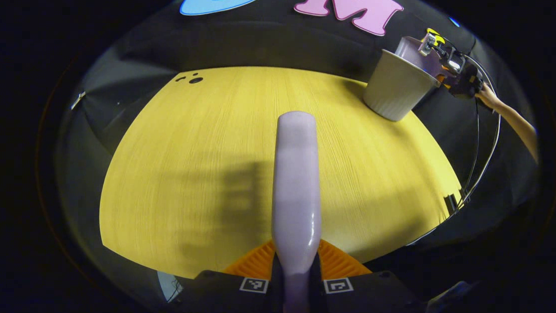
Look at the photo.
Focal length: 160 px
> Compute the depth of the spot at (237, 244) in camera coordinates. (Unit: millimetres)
It's roughly 192mm from the lens.
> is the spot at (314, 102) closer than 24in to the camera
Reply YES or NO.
YES.
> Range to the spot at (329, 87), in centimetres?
I'd say 49.2cm.
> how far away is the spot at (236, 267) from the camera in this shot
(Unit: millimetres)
Estimated at 81mm.
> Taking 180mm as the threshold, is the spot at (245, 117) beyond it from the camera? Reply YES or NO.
YES.
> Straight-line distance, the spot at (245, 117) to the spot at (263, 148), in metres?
0.111m
